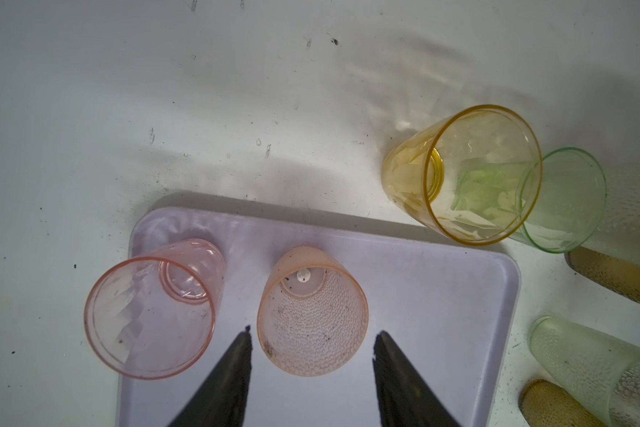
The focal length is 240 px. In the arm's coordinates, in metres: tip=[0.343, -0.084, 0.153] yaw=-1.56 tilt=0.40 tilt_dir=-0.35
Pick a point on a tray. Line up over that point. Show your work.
Tray: pixel (442, 293)
Spot straight below the gripper: (287, 247)
Offset right in the image ≈ 0.162 m
Offset up in the image ≈ -0.053 m
Image right, in the arm's axes = (cos(yaw), sin(yaw)) = (cos(-1.56), sin(-1.56)) = (0.011, -1.000)
Image up, in the arm's axes = (-sin(yaw), cos(yaw)) = (1.000, 0.011)
Move = offset right × image right + offset up × image up = 0.162 × (0.011, -1.000) + (-0.053) × (1.000, 0.011) = (-0.051, -0.163) m
Goal = tip + move = (0.343, -0.084) + (-0.051, -0.163) = (0.292, -0.247) m
Distance to move = √((-0.051)² + (-0.163)²) = 0.171 m
Lined up before the move (within 0.02 m)? 0.171 ≥ 0.02, so no
